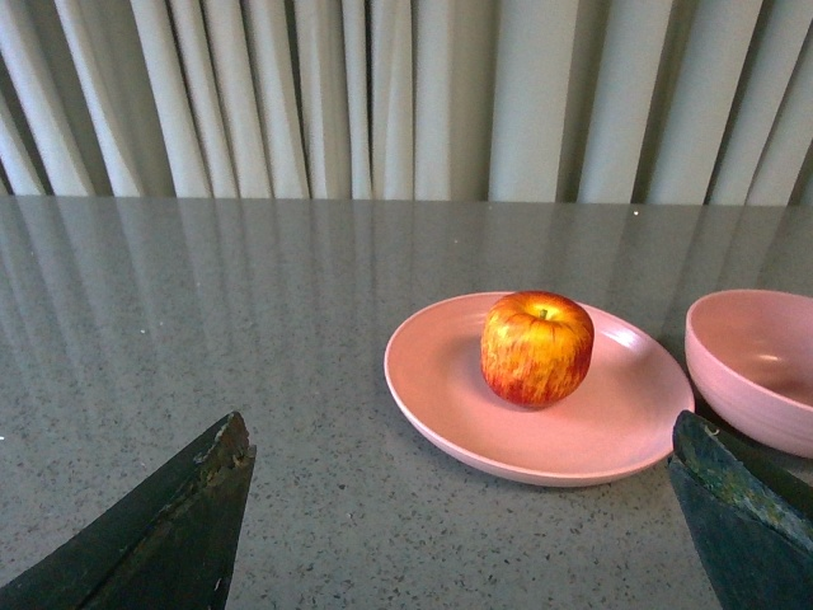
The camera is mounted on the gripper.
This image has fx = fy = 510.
Input: If the photo were flipped vertically, which side would the apple be on, left or right?
1. left 2. right
Output: 2
Input: Is the plate at 605,432 closer to the image's right edge than to its left edge?
1. yes 2. no
Output: 1
Input: Would the plate at 605,432 sit on the right once the photo is rotated through 180 degrees?
1. yes 2. no
Output: 2
